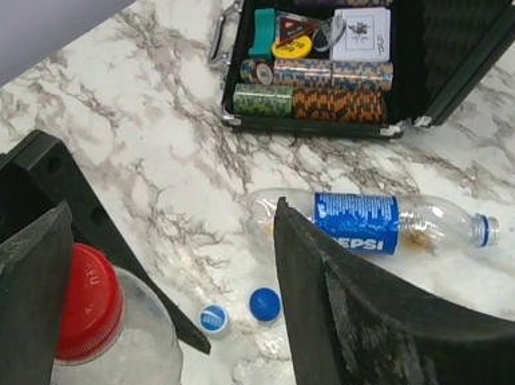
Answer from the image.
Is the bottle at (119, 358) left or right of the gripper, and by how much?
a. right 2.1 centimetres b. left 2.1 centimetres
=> b.
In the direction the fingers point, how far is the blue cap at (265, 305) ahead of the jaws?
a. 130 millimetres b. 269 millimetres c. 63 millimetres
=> a.
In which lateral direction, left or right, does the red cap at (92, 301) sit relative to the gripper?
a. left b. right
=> a.
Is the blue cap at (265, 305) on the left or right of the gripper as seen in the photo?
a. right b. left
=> a.
